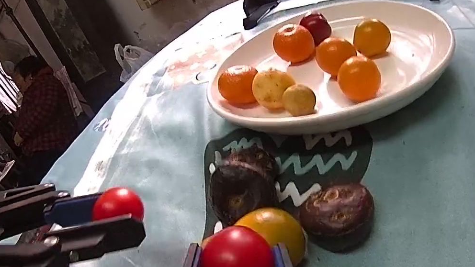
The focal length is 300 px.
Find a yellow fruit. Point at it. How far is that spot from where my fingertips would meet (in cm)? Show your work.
Where the fingertips would meet: at (242, 259), depth ≈ 12.9 cm
Yellow fruit: at (276, 231), depth ≈ 14.6 cm
Ahead = object depth − fingertip depth = 14.6 − 12.9 = 1.7 cm
Right of the fingertips ≈ 1.7 cm
Down from the fingertips ≈ -0.9 cm
Distance = √(ahead² + right² + down²) = √(1.7² + 1.7² + (-0.9)²) = 2.6 cm
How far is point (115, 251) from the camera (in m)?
0.139
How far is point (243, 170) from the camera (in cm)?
18.3
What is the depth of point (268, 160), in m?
0.213
